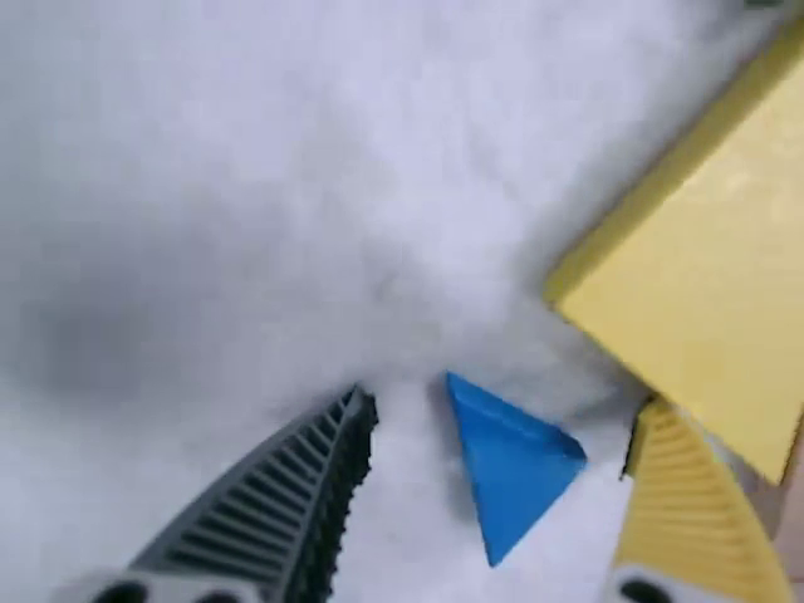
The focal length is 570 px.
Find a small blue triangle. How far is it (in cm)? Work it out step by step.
Location: (509, 469)
Edges: (467, 471), (579, 444)
Span in the image = √((579 - 467)² + (471 - 444)²) = 115 px
Physical span ≈ 2.4 cm
Distance from the camera = focal length × physical span / span in the image = 570 × 2.4 / 115 = 11.9 cm
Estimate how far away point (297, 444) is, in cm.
10.4
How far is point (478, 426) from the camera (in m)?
0.110
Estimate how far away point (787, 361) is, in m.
0.101
